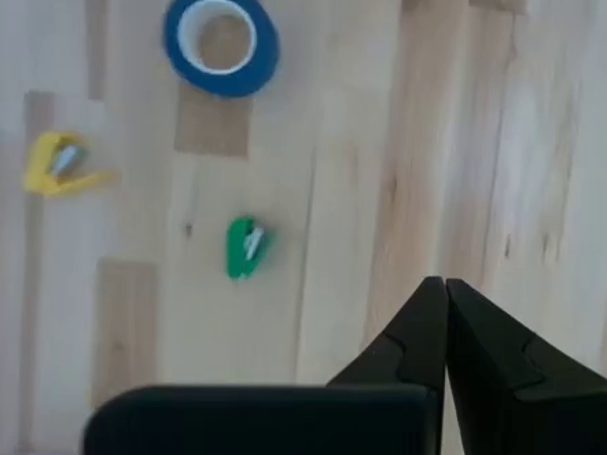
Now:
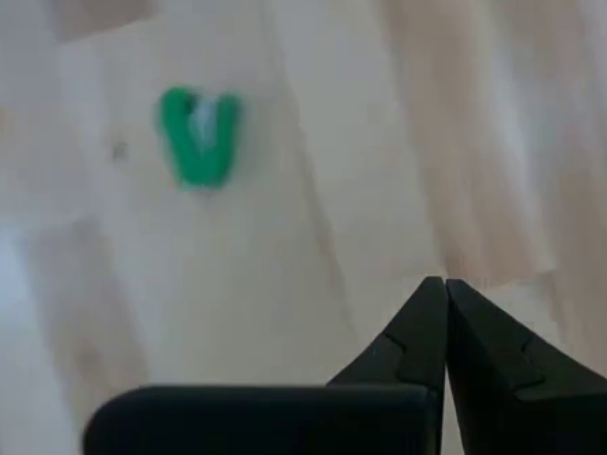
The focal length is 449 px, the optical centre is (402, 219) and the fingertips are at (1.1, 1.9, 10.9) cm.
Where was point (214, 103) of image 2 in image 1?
[263, 232]
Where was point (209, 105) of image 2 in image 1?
[259, 233]
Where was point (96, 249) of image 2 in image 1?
[151, 286]
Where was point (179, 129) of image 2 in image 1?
[236, 242]
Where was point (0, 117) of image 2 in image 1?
[120, 179]
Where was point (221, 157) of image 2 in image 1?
[254, 263]
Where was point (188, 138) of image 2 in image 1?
[240, 248]
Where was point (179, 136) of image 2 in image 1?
[234, 246]
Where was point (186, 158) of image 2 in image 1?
[233, 259]
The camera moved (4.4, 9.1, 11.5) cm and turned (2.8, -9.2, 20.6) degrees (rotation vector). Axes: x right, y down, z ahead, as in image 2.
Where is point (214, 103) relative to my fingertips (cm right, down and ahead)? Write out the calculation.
In image 1: (263, 232)
Lens distortion: small
Corrected for the turn = (263, 232) rotated by (-2.8, 9.2, -20.6) degrees = (354, 287)
Shift in y = 287 - 103 = 184 px
Pixels from centre = 287 - 219 = 68 px
Depth = (focal length * move down - pixels from centre * move ahead) / shift = (449 * 9.1 - 68 * 11.5) / 184 = (4085.9 - 782) / 184 = 3303.9 / 184 = 18.0 cm
Right of the camera = (x - centre x) * depth / focal length = (214 - 402) * 18.0 / 449 = -7.5 cm
Down from the camera = (y - centre y) * depth / focal length = (103 - 219) * 18.0 / 449 = -4.7 cm
From the fingertips = (right, down, depth) - fingertips = (-7.5, -4.7, 18.0) - (1.1, 1.9, 10.9) = (-8.6, -6.6, 7.1) cm
Would closing now pinch that exact spot? no
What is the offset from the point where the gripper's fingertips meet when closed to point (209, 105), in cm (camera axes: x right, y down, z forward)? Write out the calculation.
In image 1: (259, 233)
Lens distortion: small
Corrected for the turn = (259, 233) rotated by (-2.8, 9.2, -20.6) degrees = (350, 289)
Shift in y = 289 - 105 = 184 px
Pixels from centre = 289 - 219 = 70 px
Depth = (focal length * move down - pixels from centre * move ahead) / shift = (449 * 9.1 - 70 * 11.5) / 184 = (4085.9 - 805) / 184 = 3280.9 / 184 = 17.8 cm
Right of the camera = (x - centre x) * depth / focal length = (209 - 402) * 17.8 / 449 = -7.7 cm
Down from the camera = (y - centre y) * depth / focal length = (105 - 219) * 17.8 / 449 = -4.5 cm
From the fingertips = (right, down, depth) - fingertips = (-7.7, -4.5, 17.8) - (1.1, 1.9, 10.9) = (-8.8, -6.4, 6.9) cm
Would closing now pinch that exact spot? no
